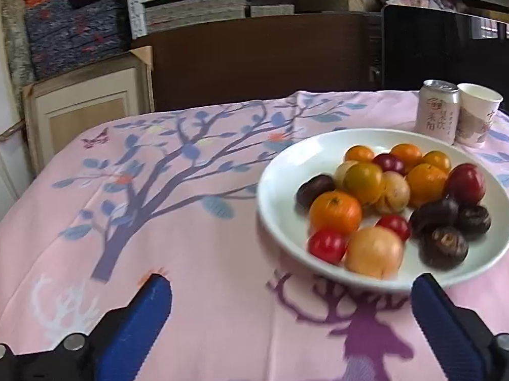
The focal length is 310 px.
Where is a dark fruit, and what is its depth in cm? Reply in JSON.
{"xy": [319, 185], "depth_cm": 28.2}
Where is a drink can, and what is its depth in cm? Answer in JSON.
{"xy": [437, 114], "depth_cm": 39.2}
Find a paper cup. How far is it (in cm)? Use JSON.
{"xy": [479, 105], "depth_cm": 37.3}
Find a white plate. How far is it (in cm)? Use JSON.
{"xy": [316, 155], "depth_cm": 37.1}
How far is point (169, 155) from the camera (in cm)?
42.2
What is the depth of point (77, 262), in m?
0.259
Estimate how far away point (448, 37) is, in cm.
95.8
